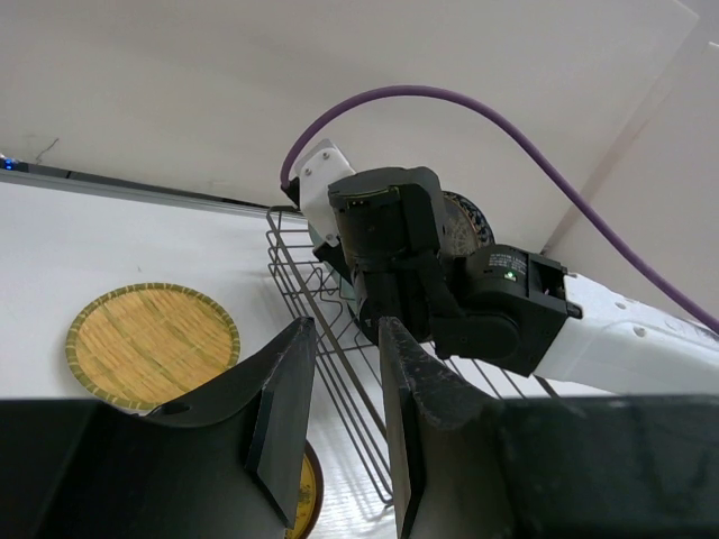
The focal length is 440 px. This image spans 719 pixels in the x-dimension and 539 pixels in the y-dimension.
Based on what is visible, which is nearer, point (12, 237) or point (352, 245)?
point (352, 245)

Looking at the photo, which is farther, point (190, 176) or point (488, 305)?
point (190, 176)

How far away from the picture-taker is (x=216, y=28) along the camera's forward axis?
0.586 meters

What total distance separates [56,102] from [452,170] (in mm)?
651

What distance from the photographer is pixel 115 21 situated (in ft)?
1.805

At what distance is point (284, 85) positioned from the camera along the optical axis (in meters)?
0.663

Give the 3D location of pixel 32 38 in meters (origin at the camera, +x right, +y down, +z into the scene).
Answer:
(-0.409, -0.293, 0.539)

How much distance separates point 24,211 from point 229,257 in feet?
0.879

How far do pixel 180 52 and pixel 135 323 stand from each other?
37.2cm

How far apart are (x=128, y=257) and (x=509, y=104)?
68.3 cm

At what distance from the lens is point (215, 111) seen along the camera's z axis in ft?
2.167

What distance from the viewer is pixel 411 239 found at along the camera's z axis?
0.274 meters

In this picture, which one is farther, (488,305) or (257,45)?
(257,45)

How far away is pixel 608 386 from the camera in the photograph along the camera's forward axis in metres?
0.284

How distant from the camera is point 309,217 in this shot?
1.180ft

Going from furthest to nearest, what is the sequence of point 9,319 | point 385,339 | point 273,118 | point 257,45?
point 273,118 > point 257,45 > point 9,319 > point 385,339

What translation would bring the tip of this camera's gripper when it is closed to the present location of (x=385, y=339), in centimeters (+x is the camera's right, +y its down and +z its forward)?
(1.2, 0.1, -2.9)

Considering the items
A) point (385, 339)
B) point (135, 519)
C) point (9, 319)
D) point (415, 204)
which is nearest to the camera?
point (135, 519)

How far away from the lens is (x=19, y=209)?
0.573 metres

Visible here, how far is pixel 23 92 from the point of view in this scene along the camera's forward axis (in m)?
0.575

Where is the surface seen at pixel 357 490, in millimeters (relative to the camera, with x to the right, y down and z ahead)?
(-5, 229, 468)

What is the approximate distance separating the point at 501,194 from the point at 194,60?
0.643 metres

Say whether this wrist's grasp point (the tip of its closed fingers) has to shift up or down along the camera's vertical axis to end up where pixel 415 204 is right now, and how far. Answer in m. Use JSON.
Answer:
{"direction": "up", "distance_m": 0.059}

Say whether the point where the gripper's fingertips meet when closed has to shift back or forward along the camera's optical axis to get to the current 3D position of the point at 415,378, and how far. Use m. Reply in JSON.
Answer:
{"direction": "back", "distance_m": 0.060}

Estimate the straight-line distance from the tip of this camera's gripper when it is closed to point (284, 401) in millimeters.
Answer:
60

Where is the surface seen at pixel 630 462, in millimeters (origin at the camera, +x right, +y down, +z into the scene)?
(19, 13, 31)

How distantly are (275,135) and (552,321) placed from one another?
577 mm
